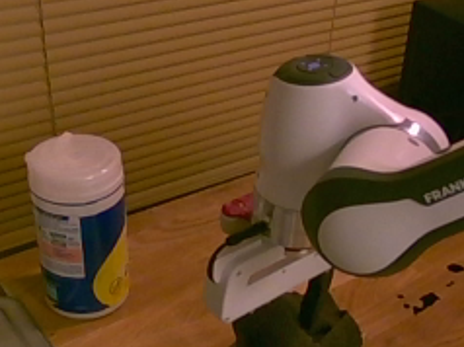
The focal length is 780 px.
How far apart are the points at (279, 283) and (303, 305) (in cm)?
11.3
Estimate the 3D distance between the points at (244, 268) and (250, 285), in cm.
3.0
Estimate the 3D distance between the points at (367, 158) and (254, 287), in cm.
20.7
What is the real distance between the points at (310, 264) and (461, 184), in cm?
28.0
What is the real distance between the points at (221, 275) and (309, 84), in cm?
20.7
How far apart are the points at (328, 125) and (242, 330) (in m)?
0.270
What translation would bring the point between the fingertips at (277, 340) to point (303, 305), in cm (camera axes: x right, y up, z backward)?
2.9, 3.9, -1.0
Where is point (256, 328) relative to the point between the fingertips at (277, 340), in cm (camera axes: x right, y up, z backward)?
-2.2, 2.4, 6.6
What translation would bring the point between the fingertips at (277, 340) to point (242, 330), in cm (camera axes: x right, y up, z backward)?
-3.7, 2.1, 6.0
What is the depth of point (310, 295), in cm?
88.6
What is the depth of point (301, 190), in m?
0.721
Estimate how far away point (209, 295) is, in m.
0.770
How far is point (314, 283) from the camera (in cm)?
87.3
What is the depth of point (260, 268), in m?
0.767
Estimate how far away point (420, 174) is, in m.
0.585
